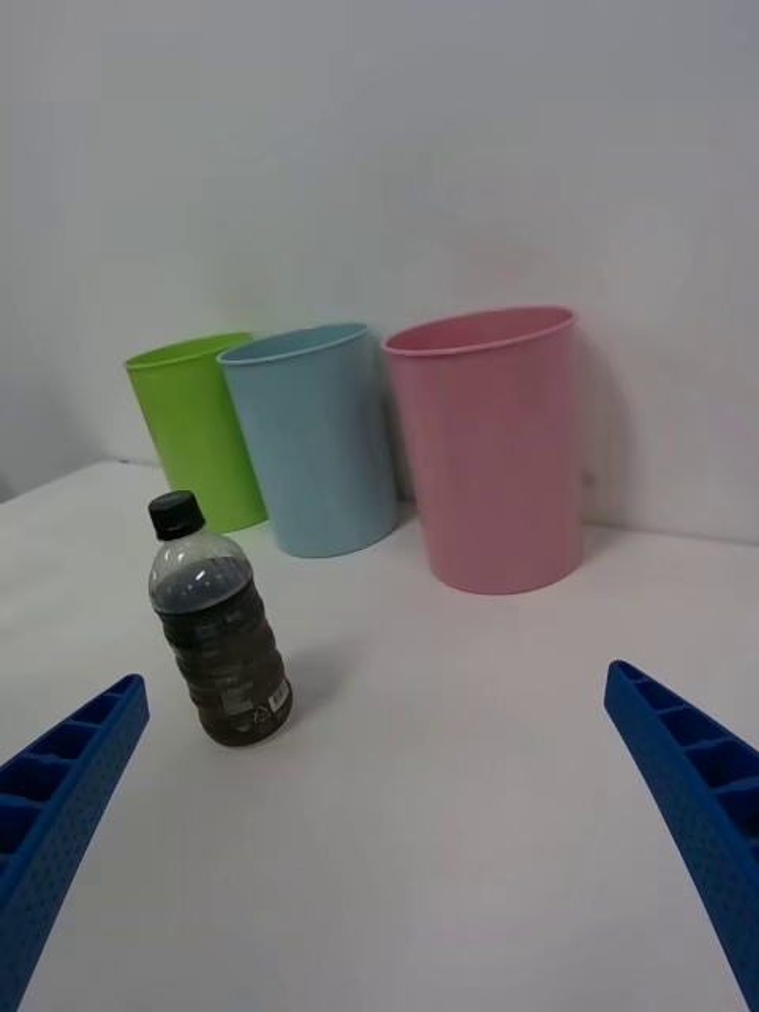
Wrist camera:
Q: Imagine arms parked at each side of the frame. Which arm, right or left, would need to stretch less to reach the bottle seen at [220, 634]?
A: left
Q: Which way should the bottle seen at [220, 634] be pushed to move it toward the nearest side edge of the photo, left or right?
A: left
